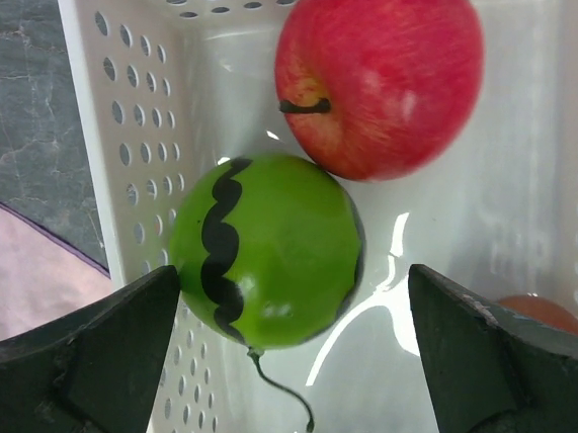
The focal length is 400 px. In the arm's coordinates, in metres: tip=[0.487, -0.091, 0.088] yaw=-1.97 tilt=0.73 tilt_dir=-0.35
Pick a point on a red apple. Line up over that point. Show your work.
Red apple: pixel (380, 57)
Where the gripper would land: (291, 273)
Gap right in the picture ≈ 0.030 m
Gap up in the picture ≈ 0.073 m
Picture right, in the arm's axes = (cos(yaw), sin(yaw)) = (cos(-1.97), sin(-1.97)) = (-0.389, -0.921)
Picture up, in the arm's axes = (-sin(yaw), cos(yaw)) = (0.921, -0.389)
Move = gap right × picture right + gap up × picture up = 0.030 × (-0.389, -0.921) + 0.073 × (0.921, -0.389) = (0.056, -0.056) m
Goal = tip + move = (0.487, -0.091) + (0.056, -0.056) = (0.543, -0.147) m
Distance to move = √(0.056² + (-0.056)²) = 0.079 m
Lined up to begin with (within 0.02 m)? 0.079 ≥ 0.02, so no
